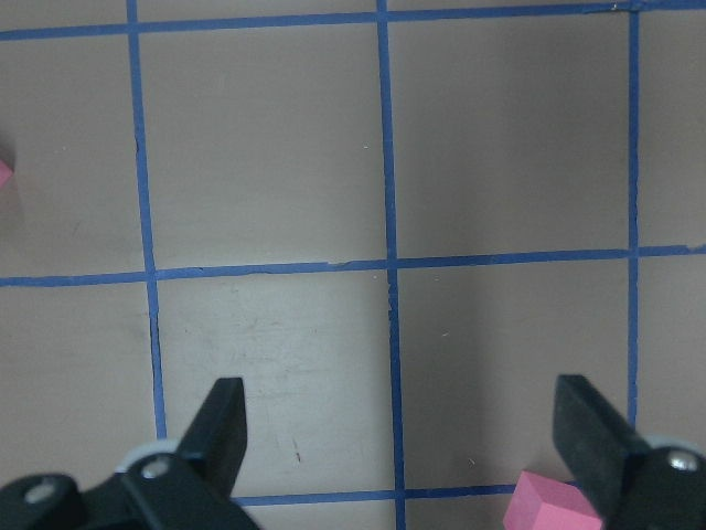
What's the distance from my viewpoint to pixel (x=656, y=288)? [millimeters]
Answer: It's roughly 513 millimetres from the lens.
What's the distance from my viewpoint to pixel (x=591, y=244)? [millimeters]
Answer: It's roughly 509 millimetres from the lens.
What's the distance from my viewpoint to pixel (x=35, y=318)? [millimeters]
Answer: It's roughly 510 millimetres from the lens.
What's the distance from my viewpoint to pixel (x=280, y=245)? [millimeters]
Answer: It's roughly 506 millimetres from the lens.
